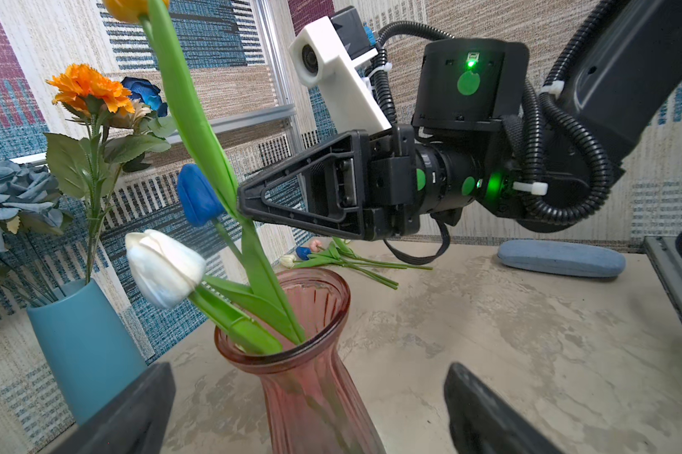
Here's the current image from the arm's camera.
Operator: Tell me the gap between the fingertips and the blue vase. Don't use digits.
Robot: thirty-nine centimetres
Operator: Please report the distance between the lens and the white tulip at (168,268). Don't use digits.
Robot: fifteen centimetres
Operator: How much more must the gripper move forward for its fingers to be level with the big green leaf at (67,161)? Don't use digits.
Robot: twenty-nine centimetres
Operator: The white tulip at (168,268) sideways from the fingers: how far? Don't use digits.
Robot: left by seven centimetres
